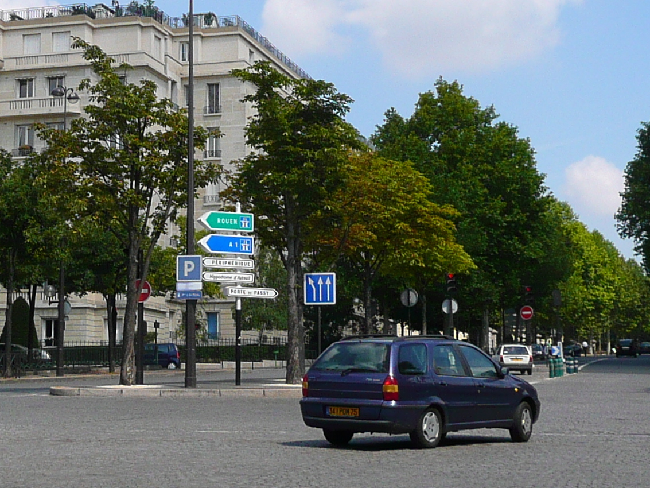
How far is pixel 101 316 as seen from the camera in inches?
3114

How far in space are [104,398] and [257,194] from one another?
864cm

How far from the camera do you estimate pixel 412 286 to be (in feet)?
201

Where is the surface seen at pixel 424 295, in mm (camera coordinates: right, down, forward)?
(4947, 2583, 67642)

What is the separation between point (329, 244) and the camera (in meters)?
43.4

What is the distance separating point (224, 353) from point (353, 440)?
55.9m

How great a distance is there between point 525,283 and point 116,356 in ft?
75.7

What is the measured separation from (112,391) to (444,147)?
124ft

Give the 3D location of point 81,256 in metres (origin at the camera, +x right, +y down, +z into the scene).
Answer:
(-11.03, 0.60, 58.86)

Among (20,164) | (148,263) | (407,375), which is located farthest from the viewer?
(20,164)

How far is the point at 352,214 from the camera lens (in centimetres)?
4387

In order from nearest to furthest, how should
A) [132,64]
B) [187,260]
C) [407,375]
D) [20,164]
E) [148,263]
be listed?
[407,375] → [187,260] → [148,263] → [20,164] → [132,64]

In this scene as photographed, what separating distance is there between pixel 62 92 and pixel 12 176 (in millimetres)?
6867

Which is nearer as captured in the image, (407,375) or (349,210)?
(407,375)

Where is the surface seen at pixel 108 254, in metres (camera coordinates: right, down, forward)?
(-9.73, 0.49, 58.46)

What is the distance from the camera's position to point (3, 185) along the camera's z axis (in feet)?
168

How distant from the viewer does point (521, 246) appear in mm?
69554

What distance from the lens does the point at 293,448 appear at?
55.2ft

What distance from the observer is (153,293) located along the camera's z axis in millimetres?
65469

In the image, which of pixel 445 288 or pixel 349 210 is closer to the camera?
pixel 349 210

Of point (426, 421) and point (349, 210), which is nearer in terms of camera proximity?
point (426, 421)

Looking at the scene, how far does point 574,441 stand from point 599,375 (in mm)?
40645

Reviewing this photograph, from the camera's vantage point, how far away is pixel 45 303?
78.1m
